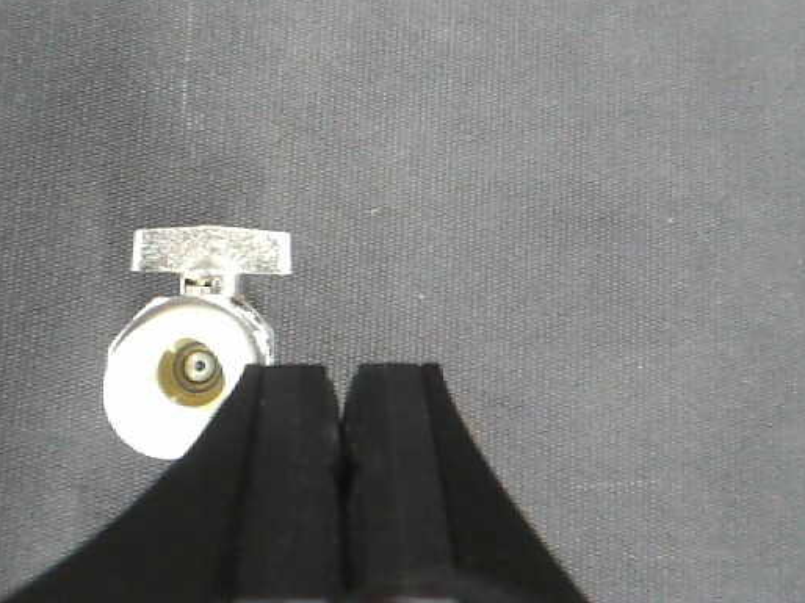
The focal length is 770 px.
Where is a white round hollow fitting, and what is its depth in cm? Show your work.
Position in the image: (160, 425)
Opposite edges: (117, 432), (235, 300)
Apparent span = sqrt((235 - 117)^2 + (432 - 300)^2) = 177 px
Actual span: about 4.3 cm
Distance = focal length * actual span / apparent span = 770 * 4.3 / 177 = 18.7 cm
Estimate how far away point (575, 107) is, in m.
0.29
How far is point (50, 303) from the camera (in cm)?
27.6
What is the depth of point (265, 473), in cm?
8.2
